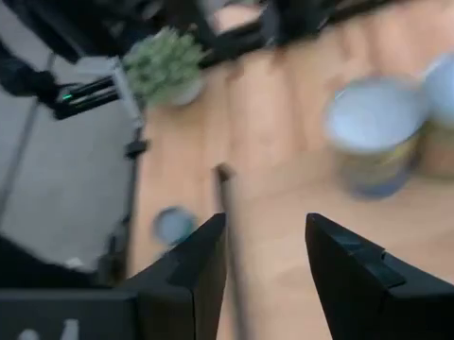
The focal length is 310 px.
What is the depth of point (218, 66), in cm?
67.9
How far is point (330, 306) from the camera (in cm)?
8.5
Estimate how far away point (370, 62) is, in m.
0.543
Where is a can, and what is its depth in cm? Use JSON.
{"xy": [377, 109], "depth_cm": 23.5}
